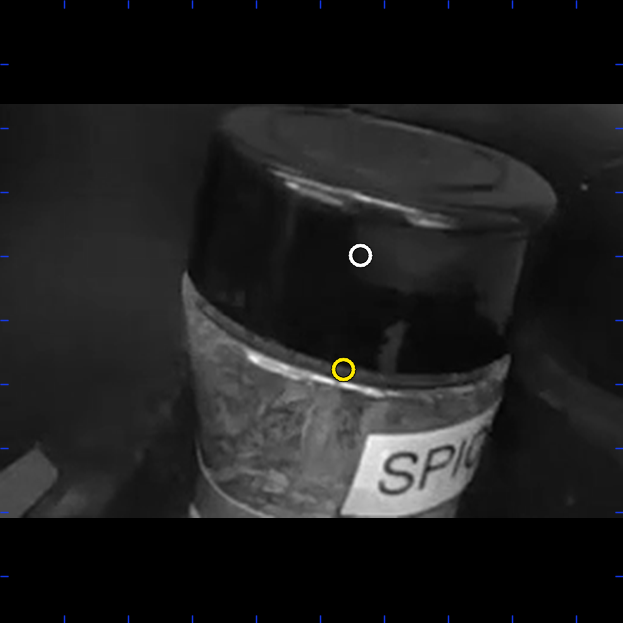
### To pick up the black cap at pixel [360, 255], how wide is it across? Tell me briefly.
Approximately 38 millimetres.

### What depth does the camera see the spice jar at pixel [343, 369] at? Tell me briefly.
Around 84 millimetres.

